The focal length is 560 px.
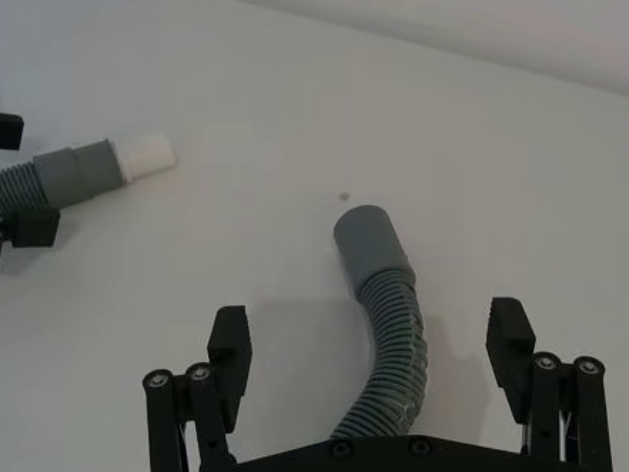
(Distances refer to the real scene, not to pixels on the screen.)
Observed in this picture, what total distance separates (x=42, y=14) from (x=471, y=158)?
0.323m

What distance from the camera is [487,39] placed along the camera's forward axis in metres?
0.373

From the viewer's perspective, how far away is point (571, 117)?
31.2 cm

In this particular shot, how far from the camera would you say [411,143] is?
30.3cm

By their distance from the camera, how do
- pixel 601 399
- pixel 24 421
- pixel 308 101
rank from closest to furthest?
pixel 601 399
pixel 24 421
pixel 308 101

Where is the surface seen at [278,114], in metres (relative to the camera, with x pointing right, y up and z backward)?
(-0.020, 0.068, -0.321)

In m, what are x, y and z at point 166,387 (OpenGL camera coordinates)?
(-0.039, -0.040, -0.148)

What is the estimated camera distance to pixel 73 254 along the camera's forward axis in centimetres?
26.6

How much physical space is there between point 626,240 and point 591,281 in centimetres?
3.3

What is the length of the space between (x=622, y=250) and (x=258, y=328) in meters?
0.172

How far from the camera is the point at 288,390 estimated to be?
221 mm

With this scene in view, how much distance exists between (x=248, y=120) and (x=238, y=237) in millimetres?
84

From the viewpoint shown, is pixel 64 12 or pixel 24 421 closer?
pixel 24 421

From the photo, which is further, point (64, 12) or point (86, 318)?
point (64, 12)

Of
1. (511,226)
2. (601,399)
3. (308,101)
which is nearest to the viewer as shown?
(601,399)

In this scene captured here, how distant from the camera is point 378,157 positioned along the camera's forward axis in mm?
297

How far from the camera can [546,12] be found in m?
0.346

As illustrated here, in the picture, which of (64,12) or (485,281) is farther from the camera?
(64,12)

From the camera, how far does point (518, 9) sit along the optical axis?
0.353 m

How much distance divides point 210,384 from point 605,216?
21.3cm

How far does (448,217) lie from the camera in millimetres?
270

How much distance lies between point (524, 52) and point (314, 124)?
159mm

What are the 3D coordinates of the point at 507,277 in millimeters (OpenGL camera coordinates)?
(87, -19, -248)
